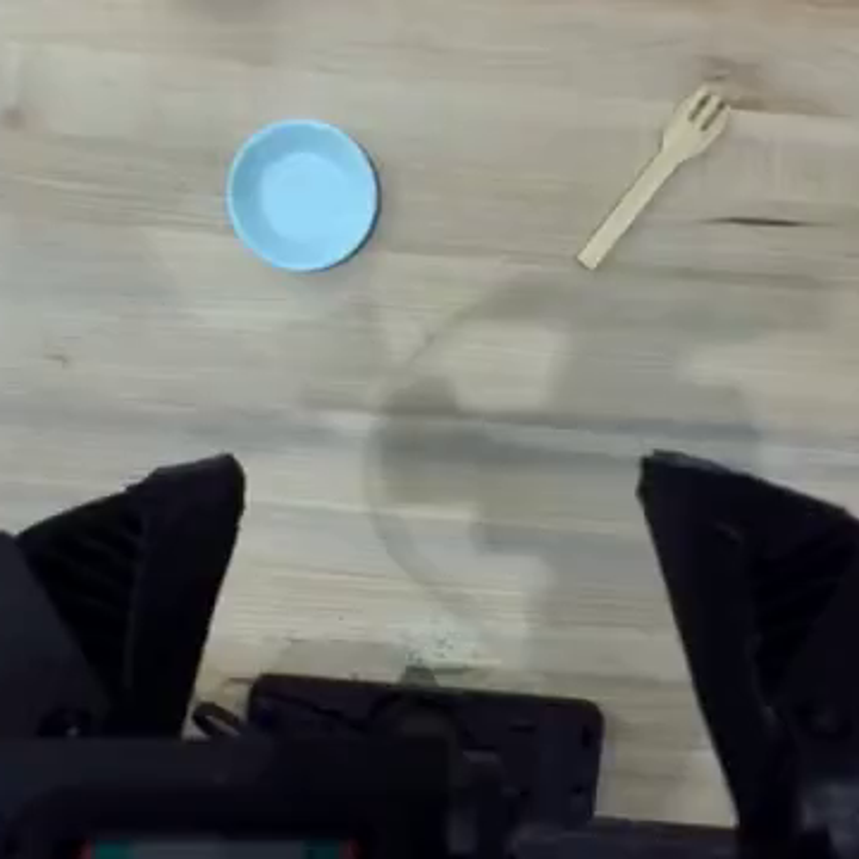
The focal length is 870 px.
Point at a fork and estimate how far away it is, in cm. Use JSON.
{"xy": [697, 122], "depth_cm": 46.2}
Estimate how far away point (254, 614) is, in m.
0.494
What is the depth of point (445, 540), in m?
0.490
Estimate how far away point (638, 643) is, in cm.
49.5
